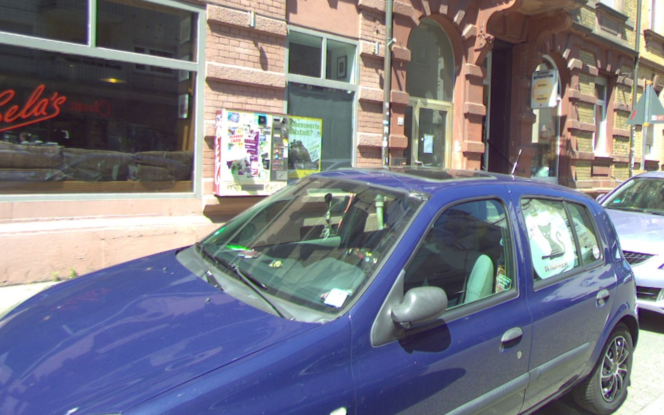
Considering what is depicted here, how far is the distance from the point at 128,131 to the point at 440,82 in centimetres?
555

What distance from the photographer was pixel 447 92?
8.90 m

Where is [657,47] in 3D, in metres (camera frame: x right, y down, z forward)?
(9.83, -4.65, 13.86)

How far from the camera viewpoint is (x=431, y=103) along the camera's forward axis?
28.5 feet

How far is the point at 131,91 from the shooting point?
9.97 m

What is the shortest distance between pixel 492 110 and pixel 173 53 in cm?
674

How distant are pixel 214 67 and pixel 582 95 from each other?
9.19 metres

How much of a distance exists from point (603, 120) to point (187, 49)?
11.3m

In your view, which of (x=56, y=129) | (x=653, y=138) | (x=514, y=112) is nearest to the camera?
(x=56, y=129)

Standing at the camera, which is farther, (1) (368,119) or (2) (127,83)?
(2) (127,83)

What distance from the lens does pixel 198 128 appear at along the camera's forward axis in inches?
239

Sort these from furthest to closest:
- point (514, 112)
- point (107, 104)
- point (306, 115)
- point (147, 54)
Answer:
point (107, 104) → point (514, 112) → point (306, 115) → point (147, 54)

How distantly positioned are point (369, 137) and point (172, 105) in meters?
2.94

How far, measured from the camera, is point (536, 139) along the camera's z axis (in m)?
11.6

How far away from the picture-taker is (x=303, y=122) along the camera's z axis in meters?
7.06

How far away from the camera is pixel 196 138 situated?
6147 mm

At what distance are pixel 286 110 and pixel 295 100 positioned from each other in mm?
196

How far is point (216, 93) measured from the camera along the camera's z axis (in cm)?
625

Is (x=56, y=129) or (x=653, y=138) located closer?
(x=56, y=129)

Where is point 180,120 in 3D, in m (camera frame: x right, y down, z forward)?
(-1.79, -1.01, 6.03)

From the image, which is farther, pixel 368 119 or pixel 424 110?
pixel 424 110

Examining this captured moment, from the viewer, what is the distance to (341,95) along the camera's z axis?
737cm

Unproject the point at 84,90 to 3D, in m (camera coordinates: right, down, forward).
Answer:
(-5.00, -2.30, 10.36)
